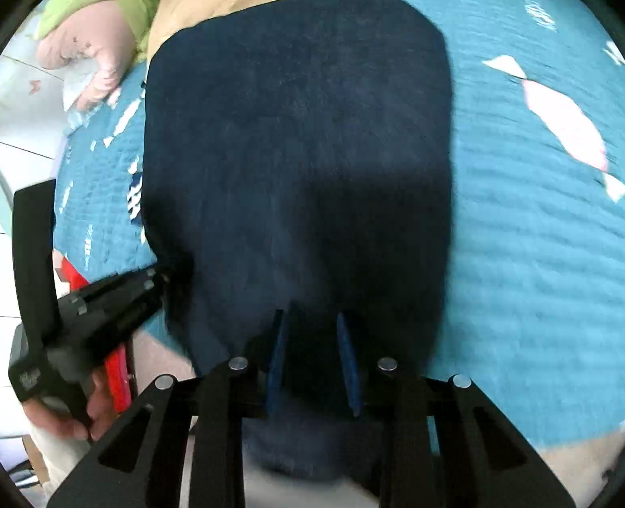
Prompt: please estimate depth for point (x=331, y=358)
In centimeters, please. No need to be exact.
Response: 15

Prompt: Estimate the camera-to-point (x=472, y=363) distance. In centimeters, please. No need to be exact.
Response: 13

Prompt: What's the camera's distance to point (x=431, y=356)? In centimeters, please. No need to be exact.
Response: 14

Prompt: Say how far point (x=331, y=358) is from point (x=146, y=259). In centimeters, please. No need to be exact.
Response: 27

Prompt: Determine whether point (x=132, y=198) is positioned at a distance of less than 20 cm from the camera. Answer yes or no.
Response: No.

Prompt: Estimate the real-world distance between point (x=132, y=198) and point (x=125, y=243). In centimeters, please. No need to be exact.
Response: 7

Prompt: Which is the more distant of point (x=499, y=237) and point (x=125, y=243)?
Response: point (x=125, y=243)

